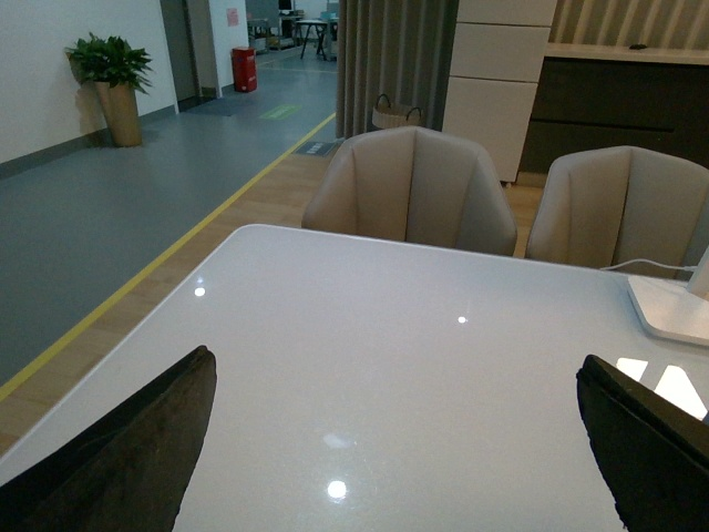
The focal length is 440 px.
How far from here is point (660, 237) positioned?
852 millimetres

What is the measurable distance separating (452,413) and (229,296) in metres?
0.38

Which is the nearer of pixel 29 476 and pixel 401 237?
pixel 29 476

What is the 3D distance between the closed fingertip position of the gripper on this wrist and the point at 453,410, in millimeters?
445

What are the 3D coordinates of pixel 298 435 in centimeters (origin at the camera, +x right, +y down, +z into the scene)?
(-6.0, 17.4, 47.3)

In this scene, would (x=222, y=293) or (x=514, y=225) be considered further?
(x=514, y=225)

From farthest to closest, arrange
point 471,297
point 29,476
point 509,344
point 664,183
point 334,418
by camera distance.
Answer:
1. point 664,183
2. point 471,297
3. point 509,344
4. point 334,418
5. point 29,476

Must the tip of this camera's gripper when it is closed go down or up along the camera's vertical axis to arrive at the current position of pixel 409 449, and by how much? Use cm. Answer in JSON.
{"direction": "down", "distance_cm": 16.5}

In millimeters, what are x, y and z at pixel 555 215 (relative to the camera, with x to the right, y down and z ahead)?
(389, -110, 849)

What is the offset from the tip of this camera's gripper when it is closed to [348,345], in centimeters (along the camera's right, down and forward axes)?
(-1.7, 7.8, 50.6)

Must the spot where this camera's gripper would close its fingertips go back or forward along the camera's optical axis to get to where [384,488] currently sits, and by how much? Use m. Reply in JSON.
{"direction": "forward", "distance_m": 0.323}

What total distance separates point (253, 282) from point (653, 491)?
2.276ft

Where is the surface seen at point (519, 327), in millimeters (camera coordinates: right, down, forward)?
(245, 82, 655)

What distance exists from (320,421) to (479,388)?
0.657 feet

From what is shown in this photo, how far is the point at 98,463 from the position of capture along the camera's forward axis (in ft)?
0.21

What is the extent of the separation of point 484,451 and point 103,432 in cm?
46.2

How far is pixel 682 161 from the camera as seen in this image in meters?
0.84

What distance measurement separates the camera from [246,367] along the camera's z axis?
562 millimetres

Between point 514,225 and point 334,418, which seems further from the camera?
point 514,225

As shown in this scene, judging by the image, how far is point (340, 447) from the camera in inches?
18.17

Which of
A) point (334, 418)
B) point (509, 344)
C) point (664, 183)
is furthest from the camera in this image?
point (664, 183)

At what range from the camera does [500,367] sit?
0.58 m

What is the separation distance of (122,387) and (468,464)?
402mm

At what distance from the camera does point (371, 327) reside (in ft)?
2.11

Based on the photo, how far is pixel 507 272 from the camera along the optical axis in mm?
809

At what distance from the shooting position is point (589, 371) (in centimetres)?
9.5

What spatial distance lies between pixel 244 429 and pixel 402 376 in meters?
0.20
